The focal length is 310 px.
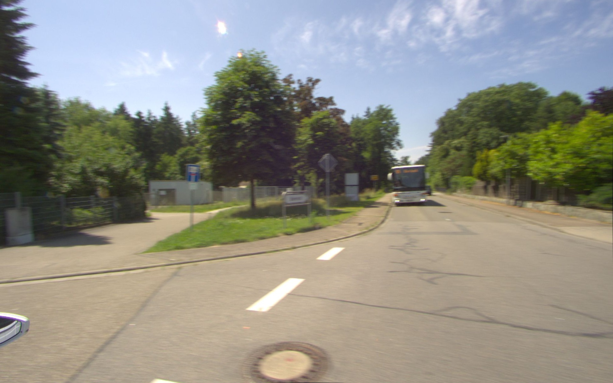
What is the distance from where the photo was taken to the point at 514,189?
73.1 ft

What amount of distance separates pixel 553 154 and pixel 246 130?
1646 cm

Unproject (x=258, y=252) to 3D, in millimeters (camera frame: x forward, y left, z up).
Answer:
(7548, 1170, -1281)

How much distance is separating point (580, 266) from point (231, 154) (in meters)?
16.7

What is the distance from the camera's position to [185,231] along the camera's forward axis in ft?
40.4

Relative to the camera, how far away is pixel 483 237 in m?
9.41

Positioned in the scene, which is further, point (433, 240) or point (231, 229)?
point (231, 229)

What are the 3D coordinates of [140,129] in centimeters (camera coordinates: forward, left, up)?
(6708, 3572, 1391)

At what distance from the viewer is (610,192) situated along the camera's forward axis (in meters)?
12.8

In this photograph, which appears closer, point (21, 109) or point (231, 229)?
point (231, 229)

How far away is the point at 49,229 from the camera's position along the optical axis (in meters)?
12.7

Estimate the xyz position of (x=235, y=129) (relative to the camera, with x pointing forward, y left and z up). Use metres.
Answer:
(17.98, 4.12, 3.73)

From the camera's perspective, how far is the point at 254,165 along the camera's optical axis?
1738cm

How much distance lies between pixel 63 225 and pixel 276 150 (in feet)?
36.8

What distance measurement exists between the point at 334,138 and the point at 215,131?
934cm

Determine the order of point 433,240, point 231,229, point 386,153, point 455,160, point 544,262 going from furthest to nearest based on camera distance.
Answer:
1. point 386,153
2. point 455,160
3. point 231,229
4. point 433,240
5. point 544,262

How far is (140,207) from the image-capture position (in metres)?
22.6

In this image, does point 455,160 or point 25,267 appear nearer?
point 25,267

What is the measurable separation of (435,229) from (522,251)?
4.06 meters

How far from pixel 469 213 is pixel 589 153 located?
19.6 ft

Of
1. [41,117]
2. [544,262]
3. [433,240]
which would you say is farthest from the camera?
[41,117]

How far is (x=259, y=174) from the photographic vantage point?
19.7m

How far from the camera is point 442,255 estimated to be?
6932 mm
